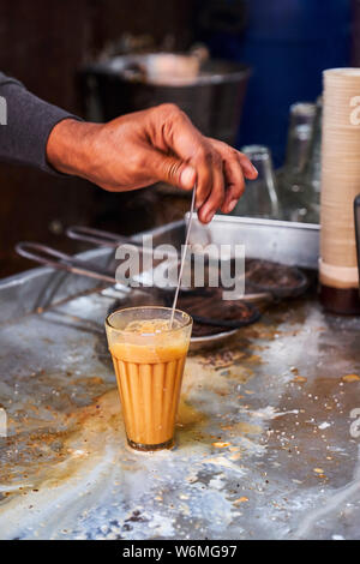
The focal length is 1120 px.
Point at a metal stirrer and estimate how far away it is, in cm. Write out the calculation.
Position in the image: (184, 255)
Edge pixels: (171, 328), (196, 185)
Apparent size = sqrt((196 - 171)**2 + (328 - 185)**2) = 145 px
Real size ~ 10.3 cm
Depth = focal length * real size / apparent size = 1120 * 10.3 / 145 = 79.6 cm
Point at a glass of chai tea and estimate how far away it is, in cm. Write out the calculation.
Position in the image: (149, 371)
Edge pixels: (148, 306), (150, 449)
Apparent size = sqrt((150 - 148)**2 + (449 - 306)**2) = 143 px
Real size ~ 9.9 cm
Depth = focal length * real size / apparent size = 1120 * 9.9 / 143 = 77.5 cm
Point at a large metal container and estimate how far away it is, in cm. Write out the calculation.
Position in the image: (168, 85)
Edge pixels: (82, 81), (244, 96)
Apparent size = sqrt((244 - 82)**2 + (96 - 81)**2) = 163 px
Real size ~ 32.3 cm
Depth = focal length * real size / apparent size = 1120 * 32.3 / 163 = 221.9 cm
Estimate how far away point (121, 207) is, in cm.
244.4
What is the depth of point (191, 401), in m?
0.857
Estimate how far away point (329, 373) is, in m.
0.899
